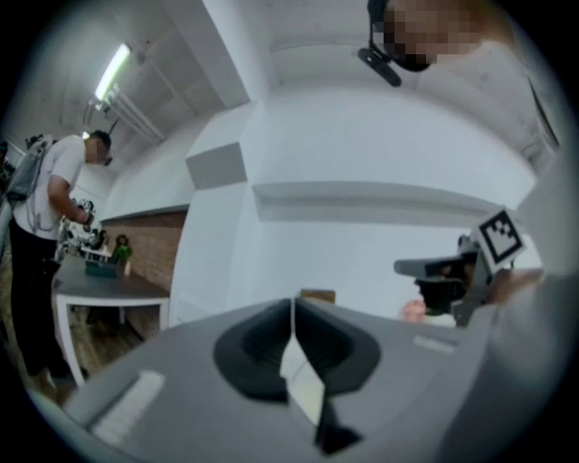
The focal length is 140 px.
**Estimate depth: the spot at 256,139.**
The distance between the lens and the spot at 256,139 is 70.0 centimetres.

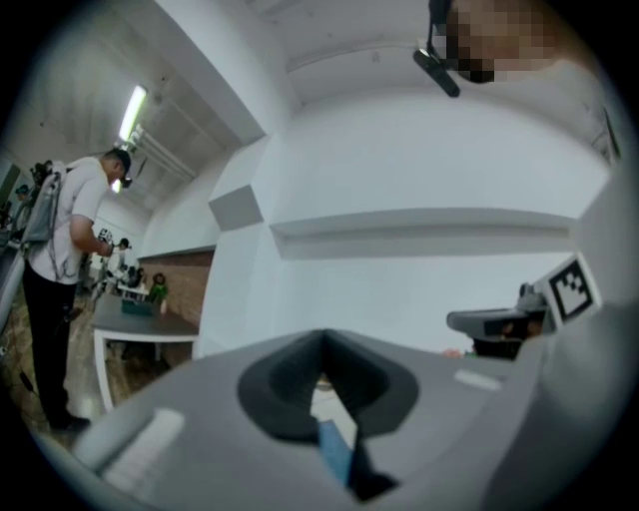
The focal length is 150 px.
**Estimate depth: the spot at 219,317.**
The distance between the lens and the spot at 219,317 is 65.3 centimetres.

